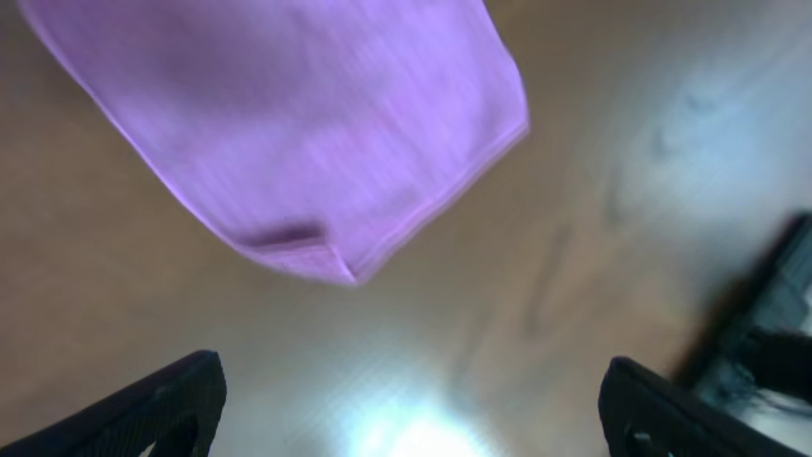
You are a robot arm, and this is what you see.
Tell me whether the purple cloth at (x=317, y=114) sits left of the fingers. Yes.
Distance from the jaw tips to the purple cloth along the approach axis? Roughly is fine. Approximately 25 centimetres.
